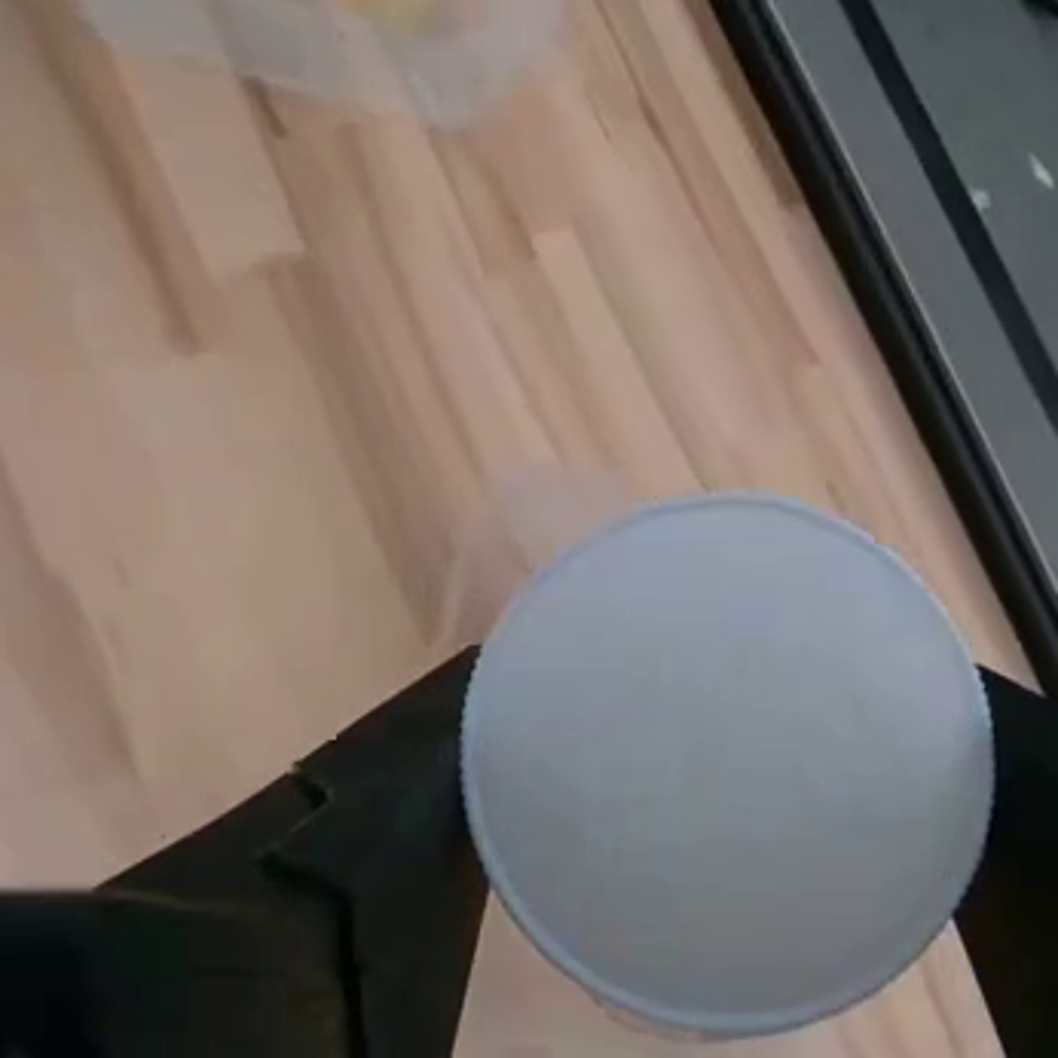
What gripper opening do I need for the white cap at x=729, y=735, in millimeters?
43

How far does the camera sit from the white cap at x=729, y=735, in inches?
3.2

